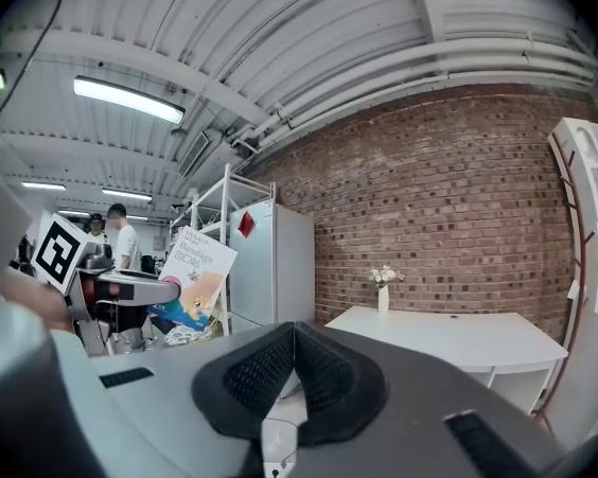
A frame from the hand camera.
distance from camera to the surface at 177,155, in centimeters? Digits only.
259.3
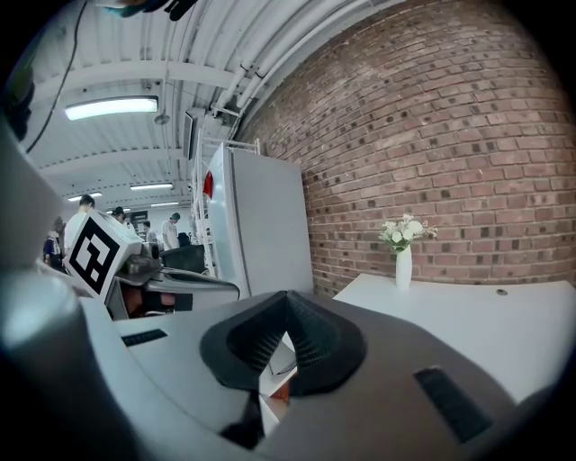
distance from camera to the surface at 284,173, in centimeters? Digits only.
84.6
